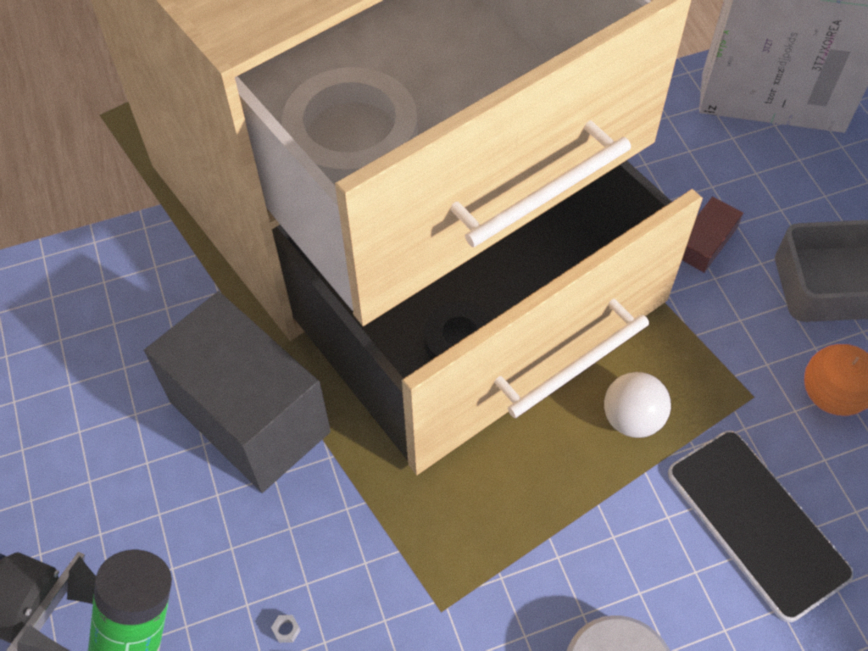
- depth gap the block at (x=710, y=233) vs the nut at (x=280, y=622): 17 cm
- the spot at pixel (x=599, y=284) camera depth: 84 cm
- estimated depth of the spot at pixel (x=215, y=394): 84 cm
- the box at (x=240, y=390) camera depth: 84 cm
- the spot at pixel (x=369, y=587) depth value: 85 cm
